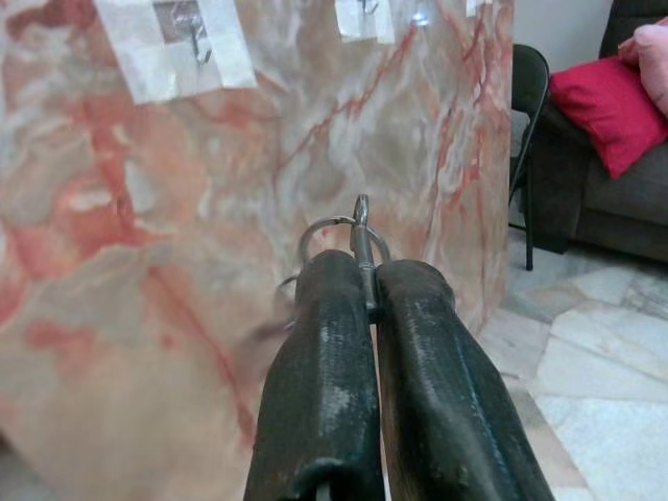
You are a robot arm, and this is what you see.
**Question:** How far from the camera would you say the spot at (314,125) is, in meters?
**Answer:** 0.391 meters or so.

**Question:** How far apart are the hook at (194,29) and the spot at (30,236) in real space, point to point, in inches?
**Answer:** Close to 6.6 inches.

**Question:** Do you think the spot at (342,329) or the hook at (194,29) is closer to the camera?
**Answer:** Closer: the spot at (342,329)

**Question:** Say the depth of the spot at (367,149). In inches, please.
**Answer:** Somewhere near 18.2 inches.

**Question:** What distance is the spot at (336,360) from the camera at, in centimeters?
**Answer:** About 6.1 centimeters.

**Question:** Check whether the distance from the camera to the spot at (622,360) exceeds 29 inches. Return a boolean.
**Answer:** true

